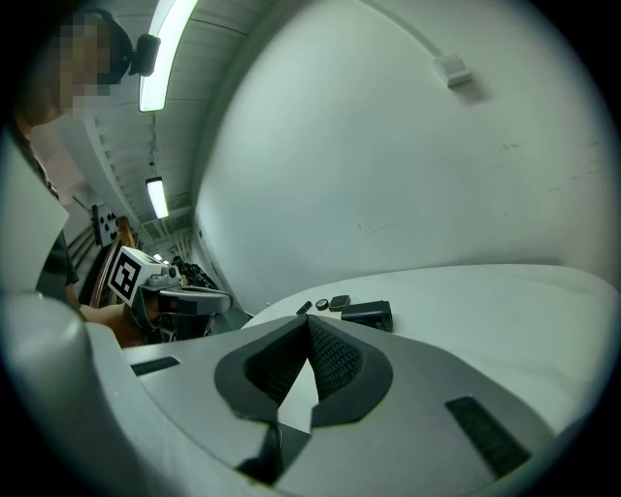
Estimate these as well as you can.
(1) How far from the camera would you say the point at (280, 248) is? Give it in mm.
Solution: approximately 963 millimetres
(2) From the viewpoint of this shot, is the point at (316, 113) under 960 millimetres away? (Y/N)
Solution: Y
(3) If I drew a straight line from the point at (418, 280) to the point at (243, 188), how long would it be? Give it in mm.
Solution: approximately 1206 millimetres
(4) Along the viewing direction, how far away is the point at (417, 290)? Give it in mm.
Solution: approximately 371 millimetres
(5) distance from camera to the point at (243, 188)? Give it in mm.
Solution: approximately 1027 millimetres
